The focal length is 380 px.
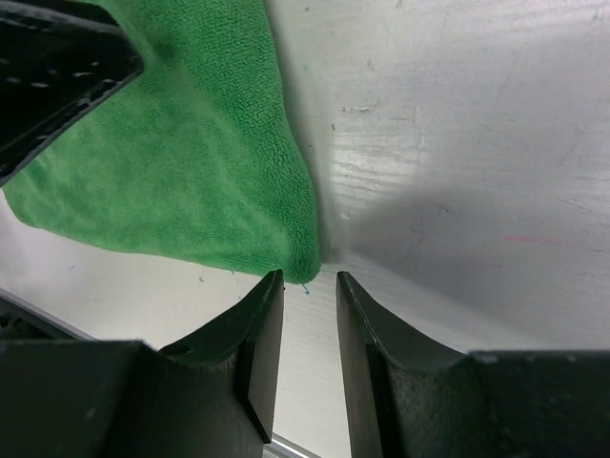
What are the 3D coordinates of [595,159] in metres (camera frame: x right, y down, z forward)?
(0.080, -0.021, 0.105)

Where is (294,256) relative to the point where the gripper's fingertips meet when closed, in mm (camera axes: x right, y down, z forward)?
(-7, -9, 17)

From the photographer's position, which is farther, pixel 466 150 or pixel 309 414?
pixel 309 414

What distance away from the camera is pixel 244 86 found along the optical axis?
148 millimetres

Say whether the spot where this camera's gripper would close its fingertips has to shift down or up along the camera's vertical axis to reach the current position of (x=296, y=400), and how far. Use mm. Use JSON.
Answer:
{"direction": "down", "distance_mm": 83}

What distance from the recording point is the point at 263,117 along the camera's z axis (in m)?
0.150

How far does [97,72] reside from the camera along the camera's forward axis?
10.3cm

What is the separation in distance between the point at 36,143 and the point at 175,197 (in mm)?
96

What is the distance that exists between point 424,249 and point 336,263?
1.66 inches

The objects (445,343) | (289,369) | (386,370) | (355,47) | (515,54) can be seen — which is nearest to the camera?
(386,370)

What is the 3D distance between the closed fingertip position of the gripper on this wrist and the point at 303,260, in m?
0.018

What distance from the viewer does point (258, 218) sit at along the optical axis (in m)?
0.171

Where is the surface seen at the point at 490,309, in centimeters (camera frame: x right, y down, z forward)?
(6.7, 2.8, 14.0)

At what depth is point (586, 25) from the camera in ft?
0.314

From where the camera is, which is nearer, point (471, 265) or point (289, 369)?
point (471, 265)

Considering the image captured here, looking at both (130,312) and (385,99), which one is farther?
(130,312)

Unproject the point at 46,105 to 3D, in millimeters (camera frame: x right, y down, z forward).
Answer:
(-70, -34, 97)

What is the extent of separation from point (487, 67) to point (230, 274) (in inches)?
6.36

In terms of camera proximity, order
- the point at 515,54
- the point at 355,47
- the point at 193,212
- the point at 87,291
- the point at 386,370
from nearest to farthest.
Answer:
the point at 386,370 < the point at 515,54 < the point at 355,47 < the point at 193,212 < the point at 87,291

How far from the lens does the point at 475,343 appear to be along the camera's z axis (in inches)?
5.86

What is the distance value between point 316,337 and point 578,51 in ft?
0.518

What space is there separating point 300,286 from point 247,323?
0.324 ft

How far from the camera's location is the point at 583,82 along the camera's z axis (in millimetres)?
100

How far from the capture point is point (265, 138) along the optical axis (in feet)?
0.501

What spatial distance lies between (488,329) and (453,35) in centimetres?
10.5

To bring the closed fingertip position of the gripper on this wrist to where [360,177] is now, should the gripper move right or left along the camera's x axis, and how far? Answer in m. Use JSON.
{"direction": "right", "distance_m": 0.020}

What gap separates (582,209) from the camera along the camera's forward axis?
0.112 m
